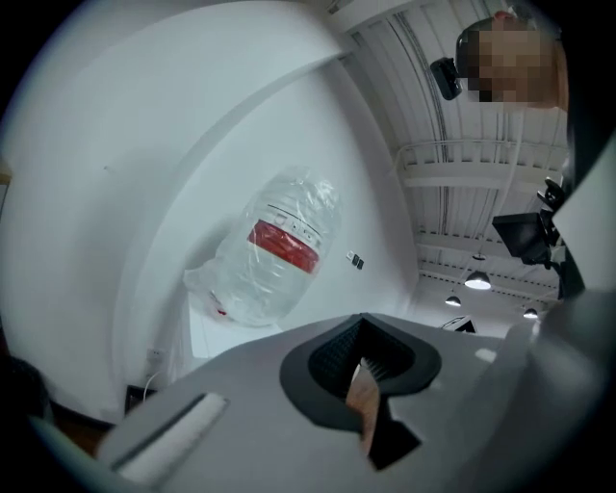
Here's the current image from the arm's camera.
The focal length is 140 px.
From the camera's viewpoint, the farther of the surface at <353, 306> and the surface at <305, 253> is the surface at <353, 306>.
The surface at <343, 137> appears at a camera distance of 1.0m.
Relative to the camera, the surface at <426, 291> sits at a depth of 3.3m.
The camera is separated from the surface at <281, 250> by 0.3m.
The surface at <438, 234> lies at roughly 2.4m from the camera.
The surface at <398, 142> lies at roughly 1.5m from the camera.
